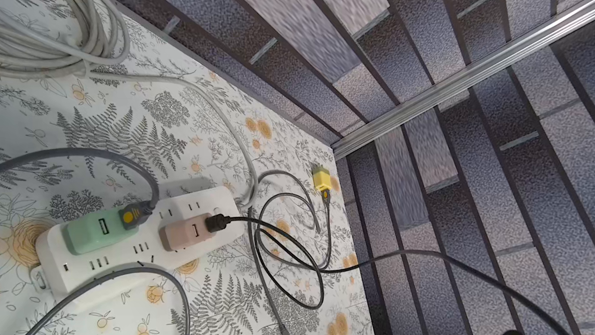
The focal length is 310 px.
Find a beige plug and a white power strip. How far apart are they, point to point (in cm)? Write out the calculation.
Beige plug: pixel (183, 233), depth ≈ 31.7 cm
White power strip: pixel (67, 270), depth ≈ 26.2 cm
Offset across the image ≈ 8.3 cm
Depth offset = 31.7 - 26.2 = 5.5 cm
Distance = sqrt(offset across the image^2 + depth offset^2) = sqrt(8.3^2 + 5.5^2) = 10.0 cm
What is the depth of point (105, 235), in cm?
25.1
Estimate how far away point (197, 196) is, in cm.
40.1
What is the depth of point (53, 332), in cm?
26.4
